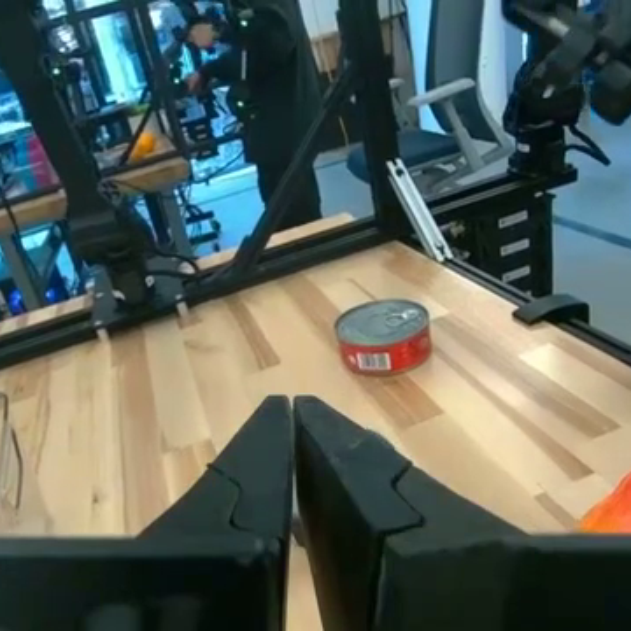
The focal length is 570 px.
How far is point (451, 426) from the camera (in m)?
0.418
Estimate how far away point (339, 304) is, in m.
0.649
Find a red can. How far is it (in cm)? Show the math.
Position in the image: (382, 330)
Edges: (337, 337), (430, 337)
Apparent span = 430 - 337 = 93 px
True span: about 8.1 cm
Distance = focal length * true span / apparent span = 570 * 8.1 / 93 = 49.6 cm
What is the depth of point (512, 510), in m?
0.340
